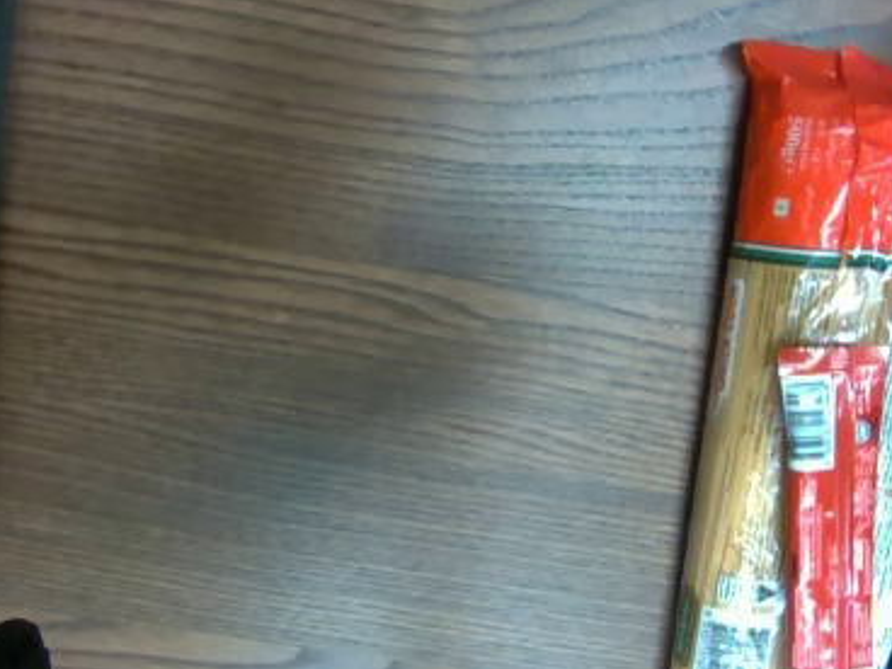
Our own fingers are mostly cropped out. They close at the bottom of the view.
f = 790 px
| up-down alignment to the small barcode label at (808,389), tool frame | 41 millimeters down |
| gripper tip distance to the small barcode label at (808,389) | 202 millimeters |
